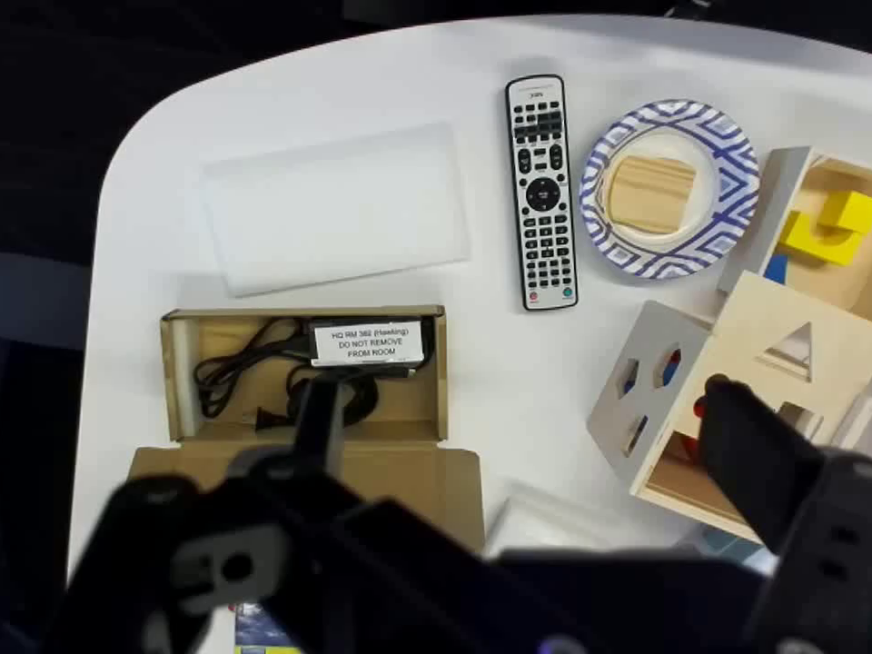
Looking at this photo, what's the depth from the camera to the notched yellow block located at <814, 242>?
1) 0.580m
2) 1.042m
1) 0.580m
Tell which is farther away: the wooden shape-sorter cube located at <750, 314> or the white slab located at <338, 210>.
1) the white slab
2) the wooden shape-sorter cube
1) the white slab
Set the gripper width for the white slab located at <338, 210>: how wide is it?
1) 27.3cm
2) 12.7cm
2) 12.7cm
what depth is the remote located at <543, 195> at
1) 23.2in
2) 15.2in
1) 23.2in
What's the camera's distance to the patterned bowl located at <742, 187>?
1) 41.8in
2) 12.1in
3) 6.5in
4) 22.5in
4) 22.5in
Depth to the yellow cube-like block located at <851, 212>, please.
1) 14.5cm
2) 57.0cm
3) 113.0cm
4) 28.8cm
2) 57.0cm
